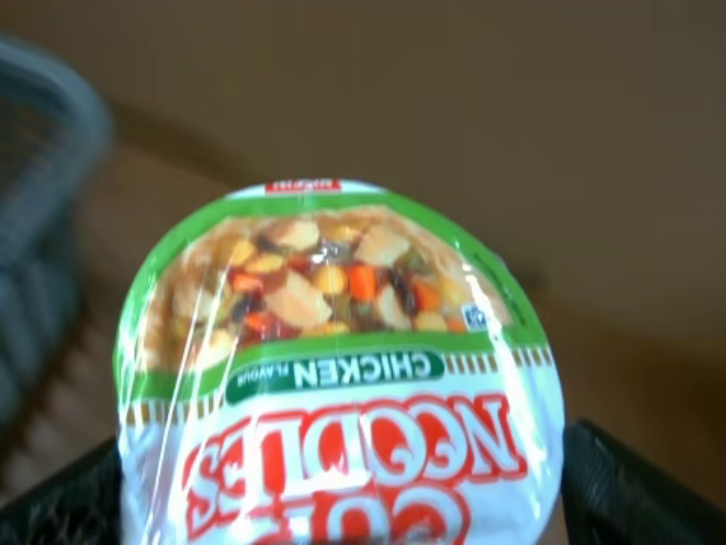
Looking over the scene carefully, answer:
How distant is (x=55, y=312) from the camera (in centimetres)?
48.1

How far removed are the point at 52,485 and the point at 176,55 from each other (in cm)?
60.3

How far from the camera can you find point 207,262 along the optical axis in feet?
0.32

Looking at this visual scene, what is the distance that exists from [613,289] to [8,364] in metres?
0.78

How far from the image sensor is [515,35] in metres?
0.48

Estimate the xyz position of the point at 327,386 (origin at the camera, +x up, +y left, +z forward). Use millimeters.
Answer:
(-20, 6, 87)

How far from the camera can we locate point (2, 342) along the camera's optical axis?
1.282 feet

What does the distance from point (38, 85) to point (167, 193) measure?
12.55 inches

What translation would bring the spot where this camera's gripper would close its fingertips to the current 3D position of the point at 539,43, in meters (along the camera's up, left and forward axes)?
(0.258, -0.173, 0.382)

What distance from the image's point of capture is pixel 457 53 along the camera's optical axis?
0.51m

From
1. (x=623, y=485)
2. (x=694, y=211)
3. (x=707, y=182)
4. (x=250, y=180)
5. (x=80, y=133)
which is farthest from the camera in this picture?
(x=250, y=180)

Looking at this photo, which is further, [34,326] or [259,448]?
[34,326]

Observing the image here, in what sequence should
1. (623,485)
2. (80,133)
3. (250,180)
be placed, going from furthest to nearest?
(250,180) > (80,133) > (623,485)

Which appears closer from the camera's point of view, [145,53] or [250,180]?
[145,53]

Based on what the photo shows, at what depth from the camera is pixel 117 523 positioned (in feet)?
0.26

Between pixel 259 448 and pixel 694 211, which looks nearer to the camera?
pixel 259 448

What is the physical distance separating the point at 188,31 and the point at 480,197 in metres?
0.41

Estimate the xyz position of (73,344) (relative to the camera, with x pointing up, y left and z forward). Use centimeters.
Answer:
(-7.9, 31.9, 53.8)

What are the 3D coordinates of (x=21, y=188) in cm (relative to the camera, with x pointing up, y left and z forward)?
(7.8, 31.8, 45.5)

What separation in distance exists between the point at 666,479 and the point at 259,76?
1.938ft

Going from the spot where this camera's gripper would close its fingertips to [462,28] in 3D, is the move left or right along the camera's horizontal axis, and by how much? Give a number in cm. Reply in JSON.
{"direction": "right", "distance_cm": 9.9}

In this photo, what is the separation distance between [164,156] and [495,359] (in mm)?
716

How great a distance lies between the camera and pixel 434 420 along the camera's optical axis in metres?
0.09

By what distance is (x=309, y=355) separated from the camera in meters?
0.09

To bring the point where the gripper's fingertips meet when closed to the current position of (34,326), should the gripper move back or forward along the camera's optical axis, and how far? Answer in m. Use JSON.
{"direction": "forward", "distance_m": 0.346}

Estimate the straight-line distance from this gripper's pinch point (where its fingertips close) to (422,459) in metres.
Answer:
0.02

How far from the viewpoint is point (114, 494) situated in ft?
0.25
